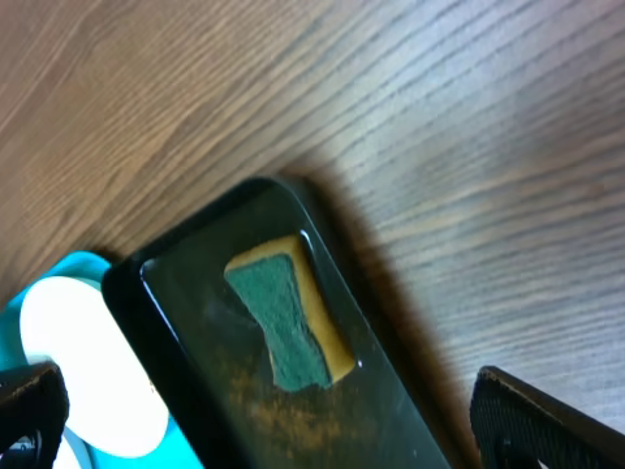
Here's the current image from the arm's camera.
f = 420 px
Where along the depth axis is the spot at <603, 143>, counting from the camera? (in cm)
about 20.3 centimetres
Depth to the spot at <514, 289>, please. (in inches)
about 9.3 inches
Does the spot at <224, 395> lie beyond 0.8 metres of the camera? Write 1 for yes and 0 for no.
0
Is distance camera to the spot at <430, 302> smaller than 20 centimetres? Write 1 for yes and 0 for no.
0
